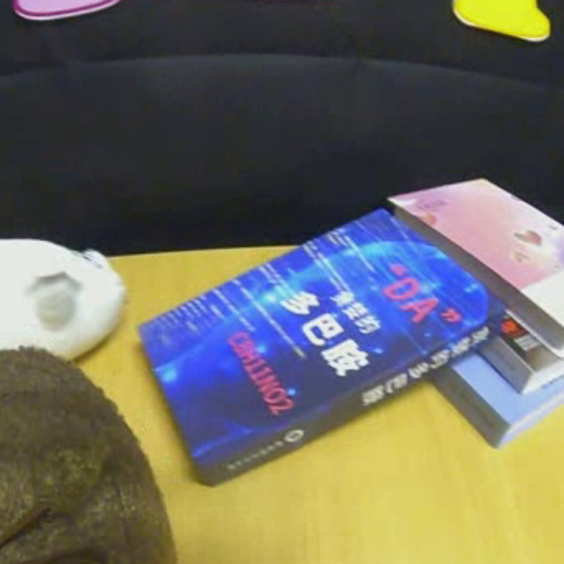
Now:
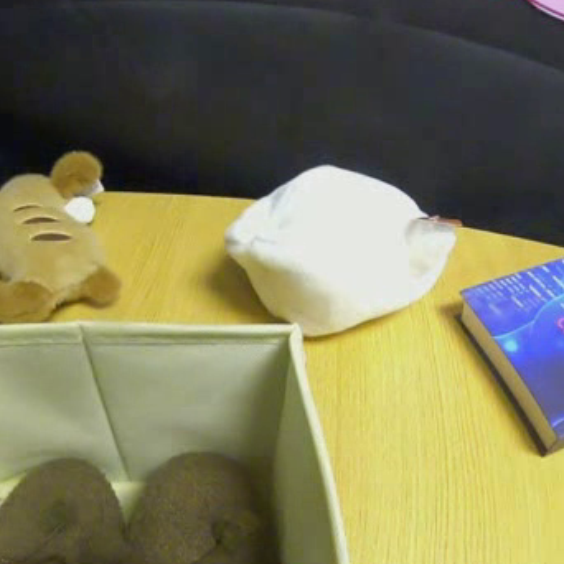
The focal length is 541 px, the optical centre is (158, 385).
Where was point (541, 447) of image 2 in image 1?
[202, 479]
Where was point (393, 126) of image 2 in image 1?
[112, 168]
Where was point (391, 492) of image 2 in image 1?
hidden
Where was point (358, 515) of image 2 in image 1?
hidden
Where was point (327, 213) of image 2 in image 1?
out of view
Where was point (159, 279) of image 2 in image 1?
out of view
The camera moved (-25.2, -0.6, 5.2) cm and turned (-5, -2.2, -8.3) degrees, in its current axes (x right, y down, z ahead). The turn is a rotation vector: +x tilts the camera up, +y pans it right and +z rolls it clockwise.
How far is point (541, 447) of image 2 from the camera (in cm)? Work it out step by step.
Match in image 1: (202, 479)
Lens distortion: too large to triangulate
Estimated depth ≈ 34.5 cm
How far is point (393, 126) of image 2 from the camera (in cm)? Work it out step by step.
Match in image 1: (112, 168)
Lens distortion: too large to triangulate
Estimated depth ≈ 50.8 cm
